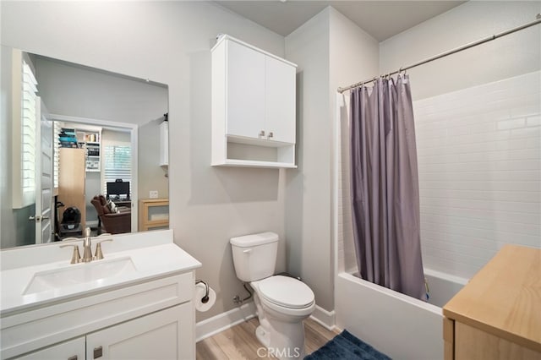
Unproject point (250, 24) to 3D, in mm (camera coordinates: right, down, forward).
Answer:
(-175, -1375, 2066)

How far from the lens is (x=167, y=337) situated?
117 cm

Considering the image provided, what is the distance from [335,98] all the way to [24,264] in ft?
7.39

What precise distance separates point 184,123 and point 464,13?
2.39m

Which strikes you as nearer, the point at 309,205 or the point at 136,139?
the point at 136,139

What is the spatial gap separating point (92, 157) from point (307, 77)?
1.76m

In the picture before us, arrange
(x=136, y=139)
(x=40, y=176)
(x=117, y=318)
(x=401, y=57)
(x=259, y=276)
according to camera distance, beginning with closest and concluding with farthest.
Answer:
1. (x=117, y=318)
2. (x=40, y=176)
3. (x=136, y=139)
4. (x=259, y=276)
5. (x=401, y=57)

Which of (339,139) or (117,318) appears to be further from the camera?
(339,139)

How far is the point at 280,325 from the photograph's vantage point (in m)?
1.58

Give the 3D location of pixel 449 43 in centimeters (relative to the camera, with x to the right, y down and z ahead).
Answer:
(151, -116, 198)

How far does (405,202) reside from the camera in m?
1.60

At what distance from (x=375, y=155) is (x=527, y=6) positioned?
1440 millimetres

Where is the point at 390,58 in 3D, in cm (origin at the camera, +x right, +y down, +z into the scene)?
(121, -122, 235)

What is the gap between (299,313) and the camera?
147 cm

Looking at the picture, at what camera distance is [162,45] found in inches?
64.1

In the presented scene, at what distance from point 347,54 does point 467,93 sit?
3.32 feet

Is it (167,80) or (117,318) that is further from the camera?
(167,80)

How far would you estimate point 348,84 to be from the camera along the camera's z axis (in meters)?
2.07

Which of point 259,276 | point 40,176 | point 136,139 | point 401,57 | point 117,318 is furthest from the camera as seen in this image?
point 401,57

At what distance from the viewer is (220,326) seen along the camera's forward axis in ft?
6.09

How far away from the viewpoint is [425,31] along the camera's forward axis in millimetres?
2109

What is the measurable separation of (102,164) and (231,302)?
1412 mm

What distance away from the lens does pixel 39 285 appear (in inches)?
43.2
